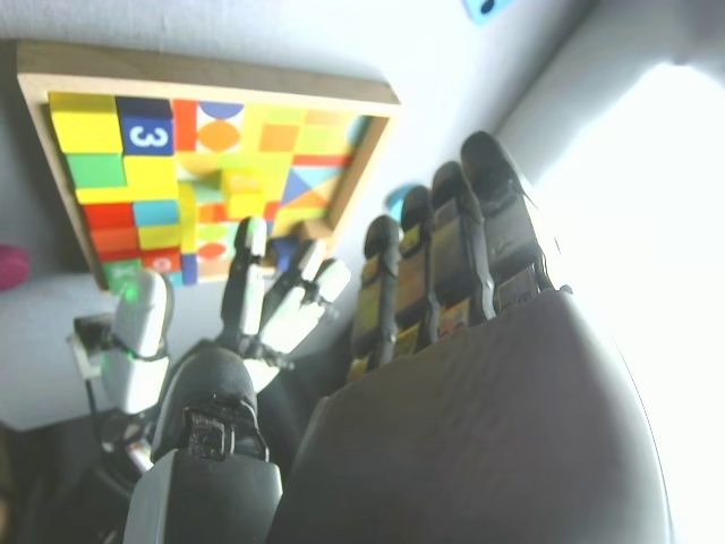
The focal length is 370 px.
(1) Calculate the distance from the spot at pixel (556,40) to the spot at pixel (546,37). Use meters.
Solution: About 0.014 meters.
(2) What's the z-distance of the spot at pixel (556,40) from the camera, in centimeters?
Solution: About 32.9 centimeters.
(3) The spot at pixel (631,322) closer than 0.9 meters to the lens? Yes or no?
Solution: Yes.
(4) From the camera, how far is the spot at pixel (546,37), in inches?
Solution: About 12.7 inches.
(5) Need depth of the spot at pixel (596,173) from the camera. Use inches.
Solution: About 13.6 inches.
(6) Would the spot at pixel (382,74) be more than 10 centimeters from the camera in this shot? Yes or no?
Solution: Yes.
